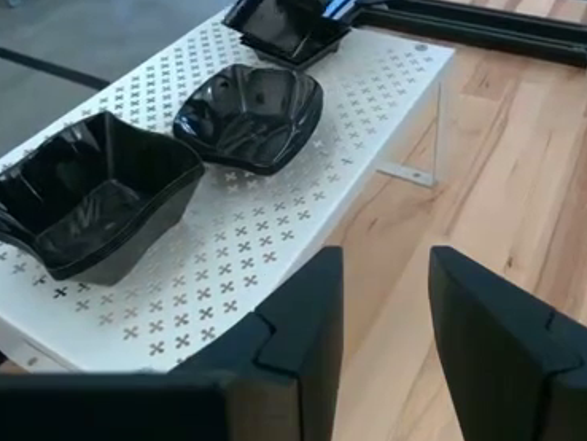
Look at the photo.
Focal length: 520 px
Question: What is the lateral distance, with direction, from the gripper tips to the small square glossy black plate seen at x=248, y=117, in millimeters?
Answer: 71 millimeters to the left to line up with the small square glossy black plate seen at x=248, y=117.

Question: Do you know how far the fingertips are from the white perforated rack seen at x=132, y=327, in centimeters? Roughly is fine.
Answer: I estimate 17 centimeters.

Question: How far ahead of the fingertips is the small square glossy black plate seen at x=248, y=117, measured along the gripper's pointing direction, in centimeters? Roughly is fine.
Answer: 23 centimeters in the pointing direction.

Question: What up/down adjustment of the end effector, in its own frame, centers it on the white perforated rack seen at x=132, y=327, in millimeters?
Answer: The gripper's vertical error to the white perforated rack seen at x=132, y=327, expressed in its own frame, is 85 millimeters down.

